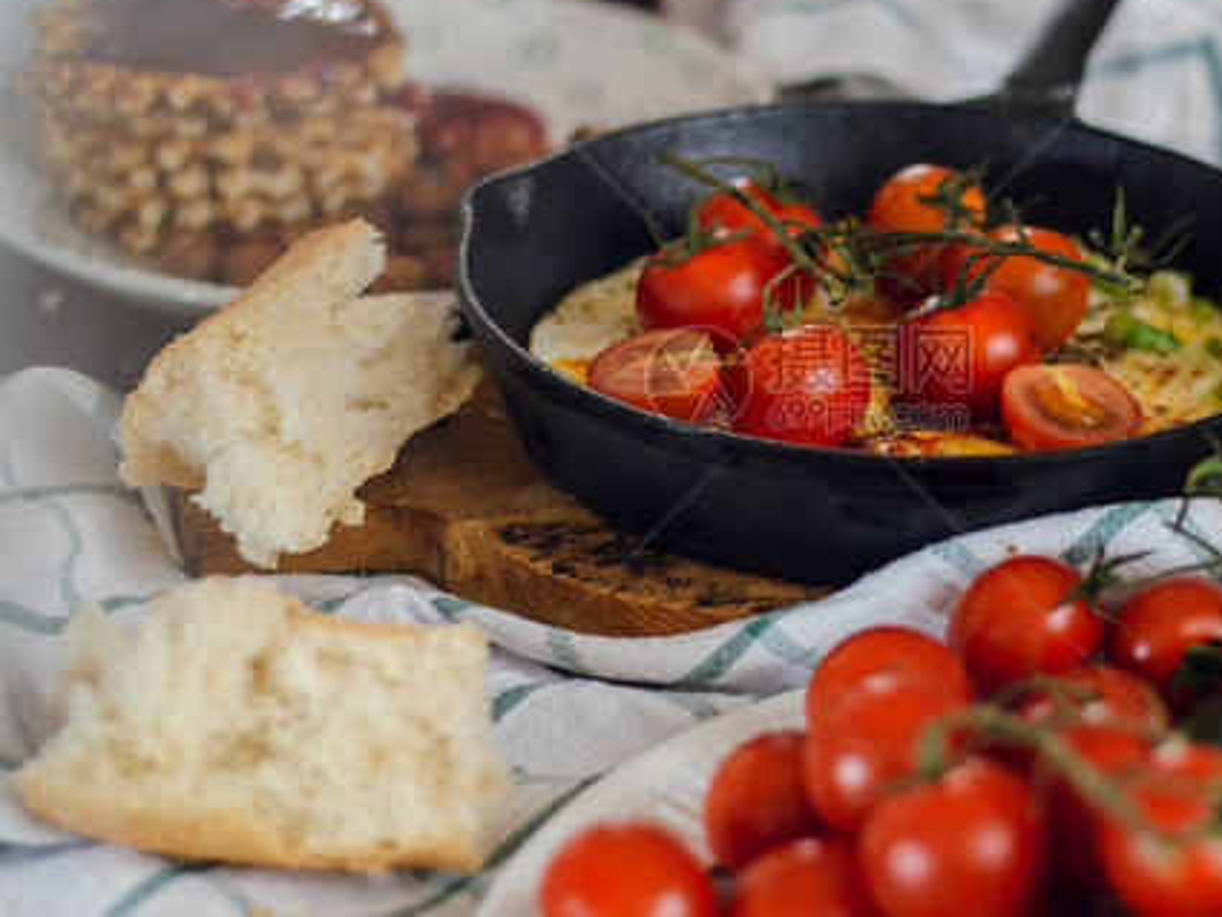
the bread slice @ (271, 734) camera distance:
467 mm
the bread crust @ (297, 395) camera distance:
540 mm
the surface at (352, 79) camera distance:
676 mm
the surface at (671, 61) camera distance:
793 mm
